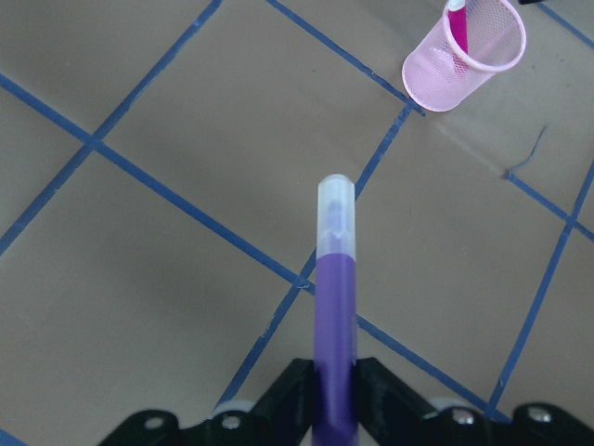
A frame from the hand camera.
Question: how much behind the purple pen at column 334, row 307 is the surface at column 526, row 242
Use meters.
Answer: About 0.326 m.

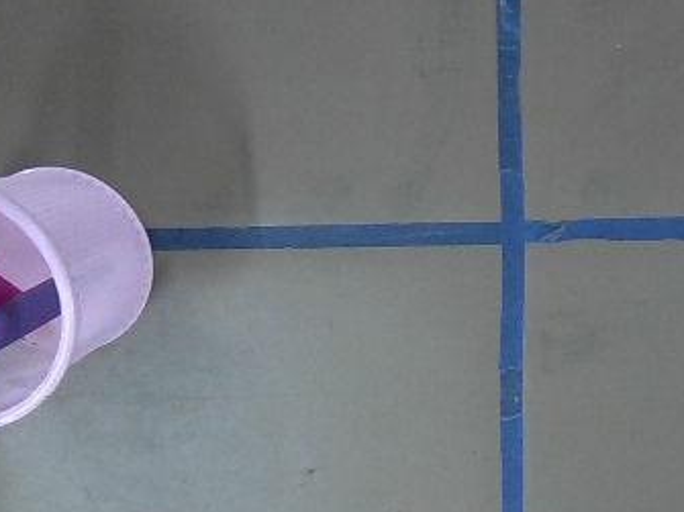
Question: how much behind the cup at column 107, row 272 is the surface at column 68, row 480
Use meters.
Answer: About 0.073 m.

